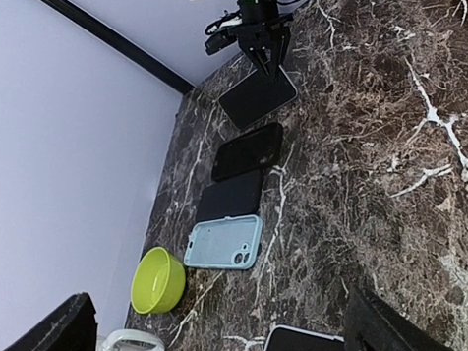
(1) How far should the end effector advance along its axis to be level with the light blue case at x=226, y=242? Use a full sentence.
Solution: The approach-axis offset between the TCP and the light blue case is 305 millimeters.
(2) Is the phone at x=255, y=150 within a radius of 190 millimeters around the gripper fingertips? Write 1 for yes and 0 for no.
Solution: 0
(3) left or right of the jaws: the light blue case
Use a full sentence.
Solution: In this image, the light blue case sits on the gripper's right.
